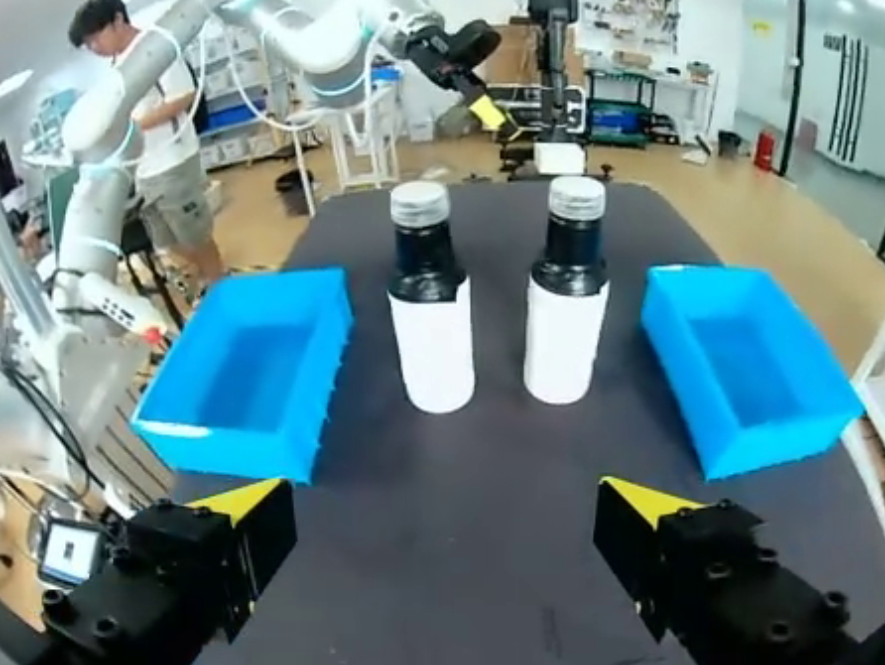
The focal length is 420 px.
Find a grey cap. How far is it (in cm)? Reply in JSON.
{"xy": [417, 203], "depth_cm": 26.2}
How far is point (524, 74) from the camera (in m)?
3.267
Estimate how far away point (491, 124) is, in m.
0.450
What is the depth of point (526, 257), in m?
0.577
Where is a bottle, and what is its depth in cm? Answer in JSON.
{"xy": [431, 280], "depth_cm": 29.4}
